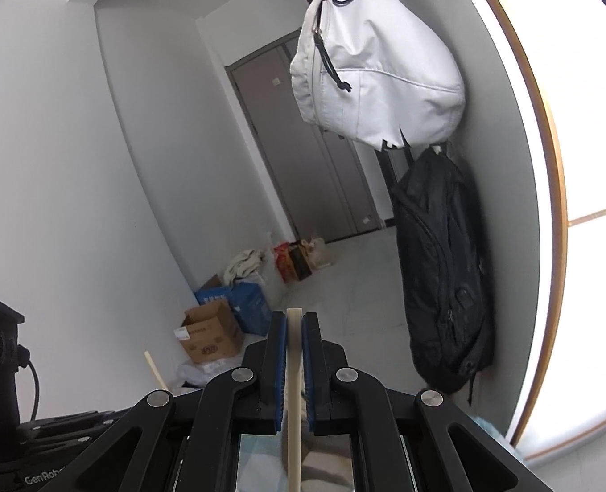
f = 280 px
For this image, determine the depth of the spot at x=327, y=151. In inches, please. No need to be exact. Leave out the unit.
92
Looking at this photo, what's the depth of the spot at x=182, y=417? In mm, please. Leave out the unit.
61
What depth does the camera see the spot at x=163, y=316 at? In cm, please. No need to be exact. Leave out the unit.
119
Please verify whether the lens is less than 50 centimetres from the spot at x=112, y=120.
no
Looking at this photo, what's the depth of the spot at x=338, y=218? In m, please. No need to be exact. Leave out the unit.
2.58
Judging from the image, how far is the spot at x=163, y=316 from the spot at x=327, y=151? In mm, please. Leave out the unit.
1883
